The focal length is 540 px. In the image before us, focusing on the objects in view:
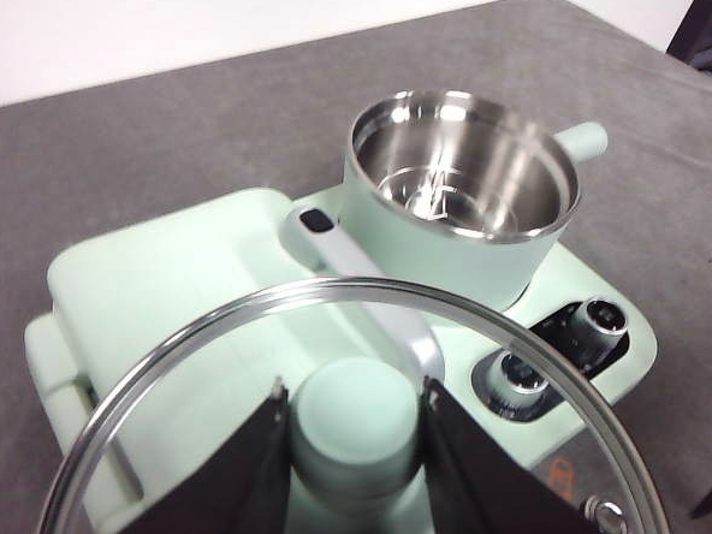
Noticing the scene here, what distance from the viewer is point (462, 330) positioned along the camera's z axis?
1.223 feet

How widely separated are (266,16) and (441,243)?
0.494m

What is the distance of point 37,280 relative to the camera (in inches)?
16.61

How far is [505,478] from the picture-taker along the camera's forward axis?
8.1 cm

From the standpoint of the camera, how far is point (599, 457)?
0.383 meters

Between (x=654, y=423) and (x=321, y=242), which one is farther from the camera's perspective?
(x=654, y=423)

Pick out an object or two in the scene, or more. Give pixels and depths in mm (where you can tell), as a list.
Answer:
- glass lid (492, 331)
- steamer (462, 174): 434 mm

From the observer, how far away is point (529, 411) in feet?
1.095

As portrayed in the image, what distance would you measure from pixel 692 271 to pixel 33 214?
60.3 centimetres

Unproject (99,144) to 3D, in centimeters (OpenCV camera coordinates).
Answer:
(-25.1, -11.9, 53.7)

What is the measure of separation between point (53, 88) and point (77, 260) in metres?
0.350

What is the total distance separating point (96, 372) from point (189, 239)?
0.102 m

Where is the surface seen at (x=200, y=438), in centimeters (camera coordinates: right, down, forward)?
(-7.6, 8.4, 26.8)

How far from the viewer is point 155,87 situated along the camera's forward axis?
616mm

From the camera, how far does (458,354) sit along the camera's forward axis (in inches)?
14.16

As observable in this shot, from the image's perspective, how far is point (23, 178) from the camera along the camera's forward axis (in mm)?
493

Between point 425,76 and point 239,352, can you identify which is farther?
point 425,76

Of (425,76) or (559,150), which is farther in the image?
(425,76)
